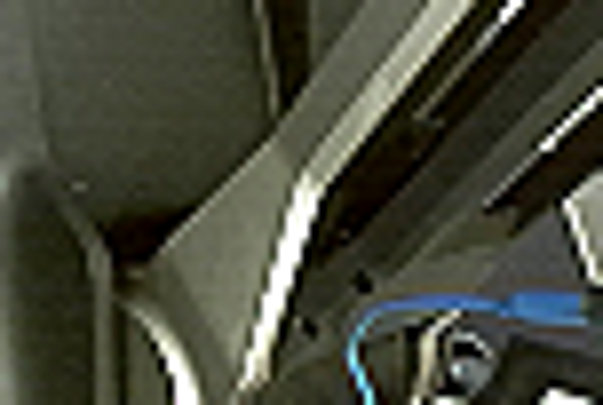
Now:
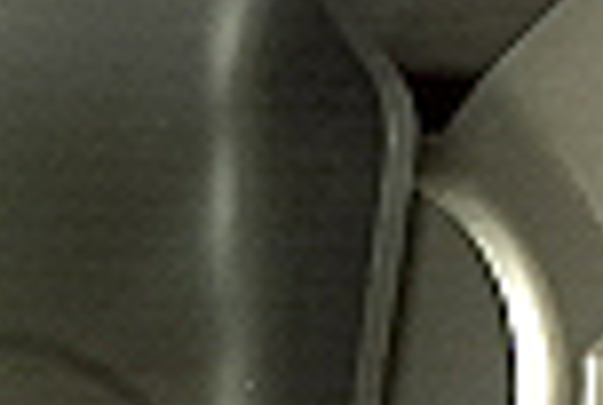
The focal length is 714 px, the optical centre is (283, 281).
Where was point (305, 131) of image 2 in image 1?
[46, 277]
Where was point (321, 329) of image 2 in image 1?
[69, 402]
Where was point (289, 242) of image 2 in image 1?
[43, 347]
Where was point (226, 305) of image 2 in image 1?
[4, 393]
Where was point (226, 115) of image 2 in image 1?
out of view
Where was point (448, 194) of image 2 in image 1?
[138, 311]
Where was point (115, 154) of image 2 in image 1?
out of view
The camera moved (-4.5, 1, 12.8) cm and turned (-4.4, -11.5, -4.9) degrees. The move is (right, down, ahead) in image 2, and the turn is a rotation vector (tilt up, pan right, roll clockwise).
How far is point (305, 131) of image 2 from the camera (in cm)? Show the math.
In image 1: (46, 277)
Lens distortion: small
Corrected for the turn = (46, 277) rotated by (4.4, 11.5, 4.9) degrees = (200, 210)
Parallax in x = 200 - 305 = -105 px
Pixels from centre = 200 - 283 = -83 px
Depth = (focal length * move right - pixels from centre * move ahead) / parallax = (714 * (-4.5) - (-83) * 12.8) / (-105) = (-3213 - (-1062.4)) / (-105) = -2150.6 / (-105) = 20.5 cm
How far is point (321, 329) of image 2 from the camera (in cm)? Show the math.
In image 1: (69, 402)
Lens distortion: small
Corrected for the turn = (69, 402) rotated by (4.4, 11.5, 4.9) degrees = (213, 331)
Parallax in x = 213 - 321 = -108 px
Pixels from centre = 213 - 283 = -70 px
Depth = (focal length * move right - pixels from centre * move ahead) / parallax = (714 * (-4.5) - (-70) * 12.8) / (-108) = (-3213 - (-896)) / (-108) = -2317 / (-108) = 21.5 cm
